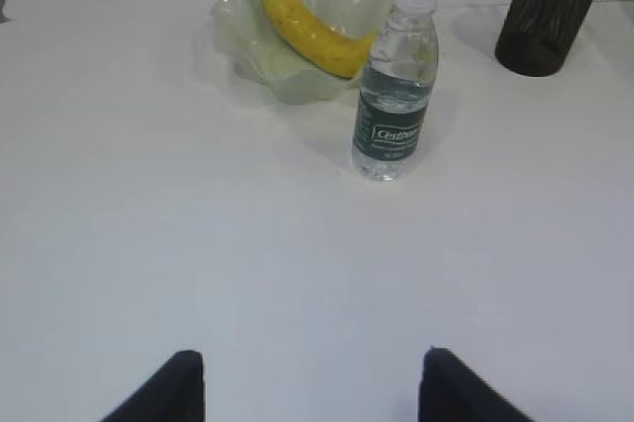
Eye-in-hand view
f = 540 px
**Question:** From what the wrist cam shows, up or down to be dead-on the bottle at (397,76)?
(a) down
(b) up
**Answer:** (b) up

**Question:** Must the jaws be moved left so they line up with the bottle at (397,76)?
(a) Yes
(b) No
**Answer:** (b) No

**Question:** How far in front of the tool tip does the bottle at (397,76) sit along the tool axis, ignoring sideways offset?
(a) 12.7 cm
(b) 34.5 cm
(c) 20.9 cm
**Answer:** (b) 34.5 cm

